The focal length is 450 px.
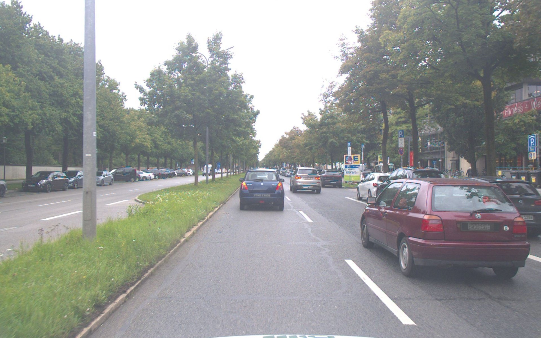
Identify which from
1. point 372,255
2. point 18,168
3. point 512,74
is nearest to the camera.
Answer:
point 372,255

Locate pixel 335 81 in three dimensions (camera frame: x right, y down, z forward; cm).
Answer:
(451, -605, 3404)

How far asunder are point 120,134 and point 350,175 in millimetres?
24709

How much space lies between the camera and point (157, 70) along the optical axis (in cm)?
2677

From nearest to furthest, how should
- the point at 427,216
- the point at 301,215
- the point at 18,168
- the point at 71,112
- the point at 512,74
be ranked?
the point at 427,216 < the point at 301,215 < the point at 512,74 < the point at 71,112 < the point at 18,168

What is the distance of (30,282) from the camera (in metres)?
4.74

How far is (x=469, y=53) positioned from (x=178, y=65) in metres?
19.5

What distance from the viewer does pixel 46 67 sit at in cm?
3709

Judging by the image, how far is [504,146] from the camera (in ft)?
167

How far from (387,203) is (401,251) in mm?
1169

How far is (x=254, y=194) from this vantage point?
628 inches

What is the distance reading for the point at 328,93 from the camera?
32.7 metres

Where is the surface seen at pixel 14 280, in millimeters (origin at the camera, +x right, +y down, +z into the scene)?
(-2800, 1174, 4893)

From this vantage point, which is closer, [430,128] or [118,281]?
[118,281]

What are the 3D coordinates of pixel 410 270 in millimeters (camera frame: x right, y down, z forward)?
(2040, 1490, 6844)

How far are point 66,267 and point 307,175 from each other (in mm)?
24384

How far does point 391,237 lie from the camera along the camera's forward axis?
7353mm

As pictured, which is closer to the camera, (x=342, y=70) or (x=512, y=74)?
(x=512, y=74)

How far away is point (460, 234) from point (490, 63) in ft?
42.3

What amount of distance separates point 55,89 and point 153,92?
13.4 metres

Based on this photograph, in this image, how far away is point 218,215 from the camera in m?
14.7

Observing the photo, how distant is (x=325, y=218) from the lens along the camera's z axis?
47.4ft

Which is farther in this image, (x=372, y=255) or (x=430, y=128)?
(x=430, y=128)
